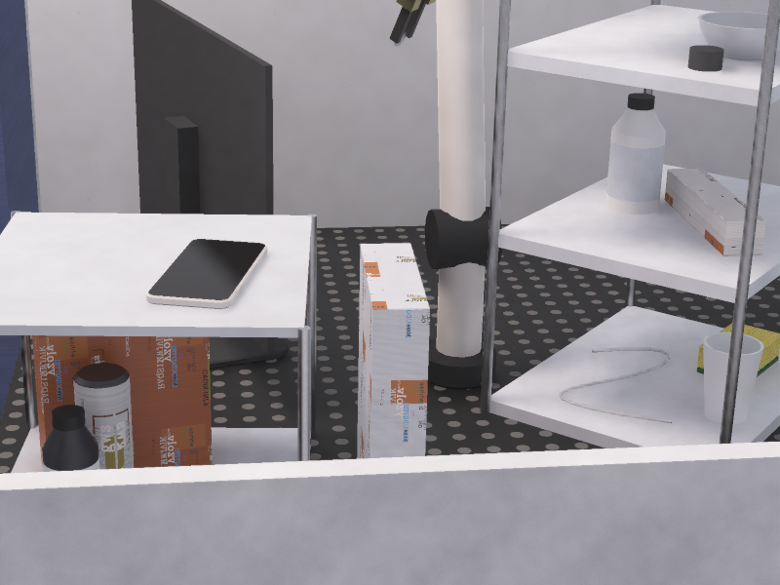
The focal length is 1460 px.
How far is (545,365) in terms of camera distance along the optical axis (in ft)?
5.78

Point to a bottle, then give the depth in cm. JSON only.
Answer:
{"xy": [636, 158], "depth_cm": 164.6}

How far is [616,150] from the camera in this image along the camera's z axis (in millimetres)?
1657

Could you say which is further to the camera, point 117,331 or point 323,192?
point 323,192

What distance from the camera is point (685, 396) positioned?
1.69m

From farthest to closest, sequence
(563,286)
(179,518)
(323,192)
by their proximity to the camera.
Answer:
(323,192) > (563,286) > (179,518)

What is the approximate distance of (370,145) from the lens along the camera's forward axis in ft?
7.36

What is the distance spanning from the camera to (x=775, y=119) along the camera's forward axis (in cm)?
231.3

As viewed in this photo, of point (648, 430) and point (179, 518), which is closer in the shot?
point (179, 518)

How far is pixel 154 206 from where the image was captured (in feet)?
6.50

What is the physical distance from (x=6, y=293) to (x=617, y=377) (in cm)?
75.2

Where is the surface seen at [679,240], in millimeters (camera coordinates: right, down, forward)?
(313, -57, 1587)

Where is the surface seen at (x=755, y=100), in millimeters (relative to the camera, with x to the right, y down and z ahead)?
(346, -181, 1385)

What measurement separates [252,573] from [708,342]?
2.891 ft

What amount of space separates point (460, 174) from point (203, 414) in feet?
1.36

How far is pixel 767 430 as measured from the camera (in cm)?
162.3

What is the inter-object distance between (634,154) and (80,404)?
2.212ft

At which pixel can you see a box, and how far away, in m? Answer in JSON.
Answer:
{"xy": [392, 353], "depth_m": 1.279}

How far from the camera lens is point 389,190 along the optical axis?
227.2cm
